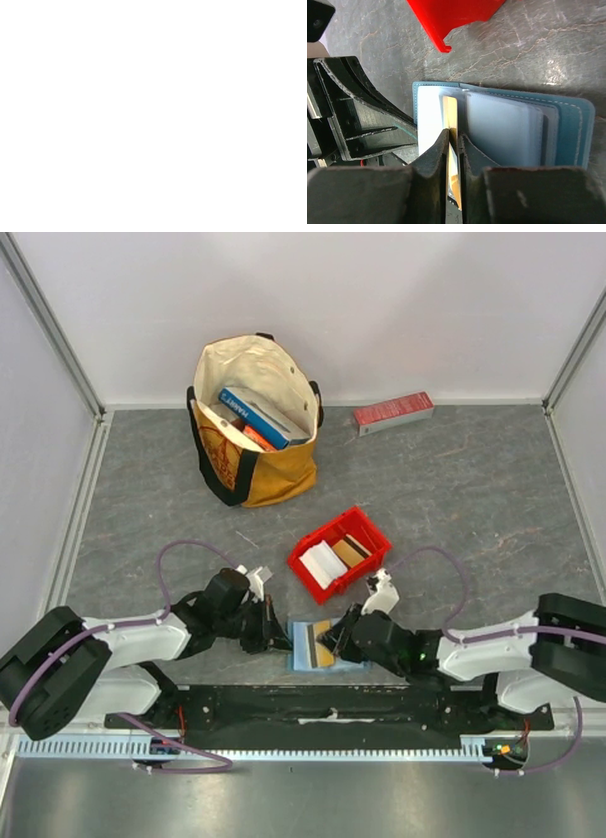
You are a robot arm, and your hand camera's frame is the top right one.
Of the light blue sleeves at (503, 133) and the orange credit card at (451, 114), the more distant from the viewpoint is the orange credit card.
The distance from the camera to the surface at (393, 72) is 9.5 inches.
The estimated depth of the surface at (544, 47) from the camera is 4.1 inches.
